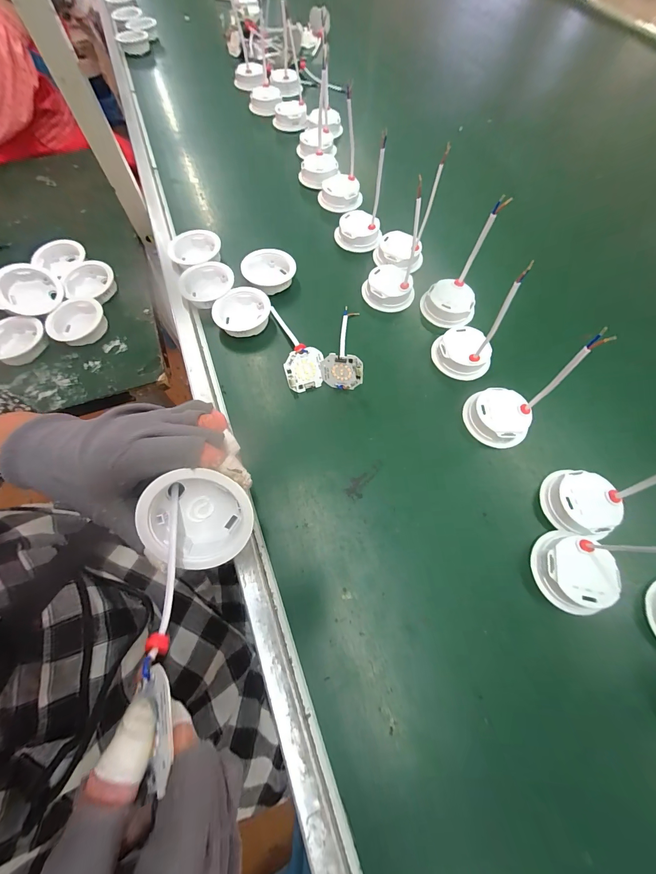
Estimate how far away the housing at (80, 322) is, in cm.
43.6
